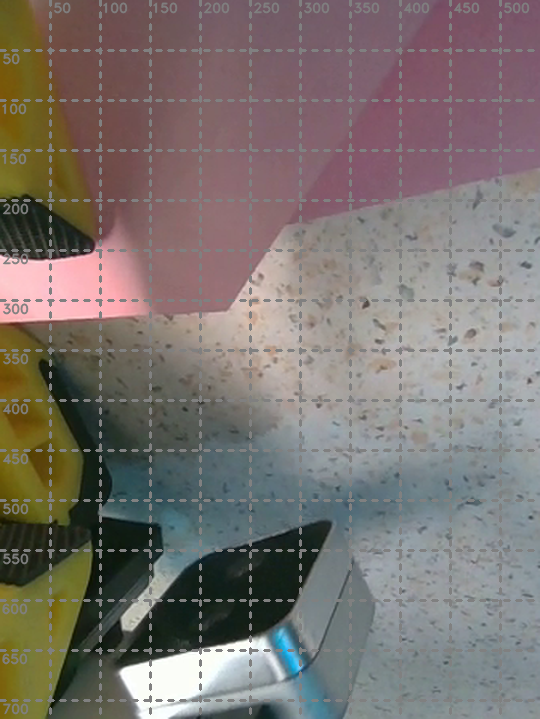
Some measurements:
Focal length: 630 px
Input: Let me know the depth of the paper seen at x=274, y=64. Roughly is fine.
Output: About 8 cm.
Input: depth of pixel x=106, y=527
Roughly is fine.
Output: Close to 17 cm.
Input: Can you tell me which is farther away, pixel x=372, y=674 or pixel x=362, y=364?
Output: Pixel x=372, y=674 sits farther back.
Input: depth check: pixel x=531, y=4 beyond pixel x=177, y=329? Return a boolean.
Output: false
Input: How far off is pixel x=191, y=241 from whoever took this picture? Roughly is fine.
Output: Depth: 9 cm.
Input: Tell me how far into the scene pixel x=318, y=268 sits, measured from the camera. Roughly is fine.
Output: It's 11 cm away.
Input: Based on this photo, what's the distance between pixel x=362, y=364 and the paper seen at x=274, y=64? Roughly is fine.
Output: Close to 7 cm.
